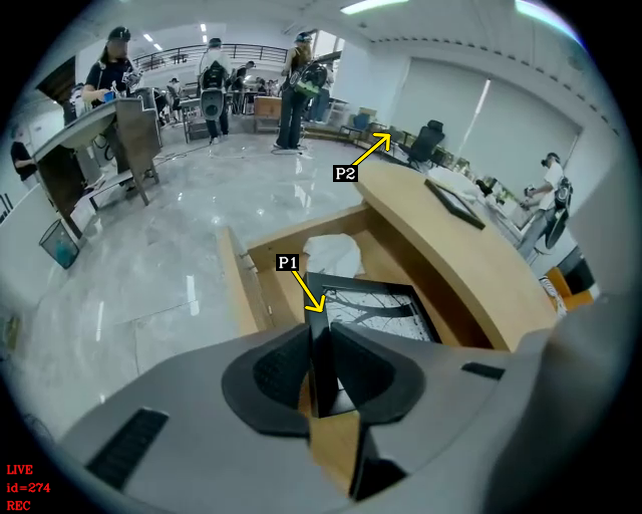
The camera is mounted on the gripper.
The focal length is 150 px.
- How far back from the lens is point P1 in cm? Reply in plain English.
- Maybe 11.3 centimetres.
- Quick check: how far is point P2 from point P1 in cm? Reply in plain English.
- Roughly 389.7 centimetres in a straight line.
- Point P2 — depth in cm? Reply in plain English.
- About 261.0 centimetres from the camera.
